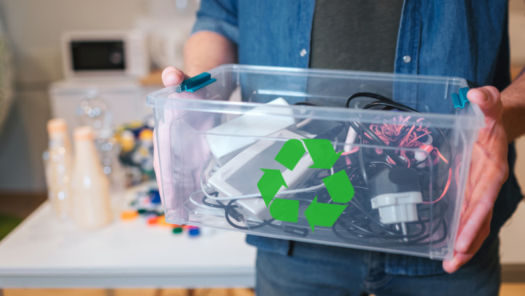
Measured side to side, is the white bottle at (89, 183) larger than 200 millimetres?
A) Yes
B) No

B

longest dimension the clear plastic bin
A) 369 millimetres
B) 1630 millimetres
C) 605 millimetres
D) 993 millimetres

A

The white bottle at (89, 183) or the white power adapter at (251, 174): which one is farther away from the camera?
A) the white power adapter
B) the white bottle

B

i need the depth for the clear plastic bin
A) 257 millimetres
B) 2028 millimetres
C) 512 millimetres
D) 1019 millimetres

C

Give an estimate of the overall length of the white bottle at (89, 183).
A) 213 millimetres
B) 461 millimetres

A

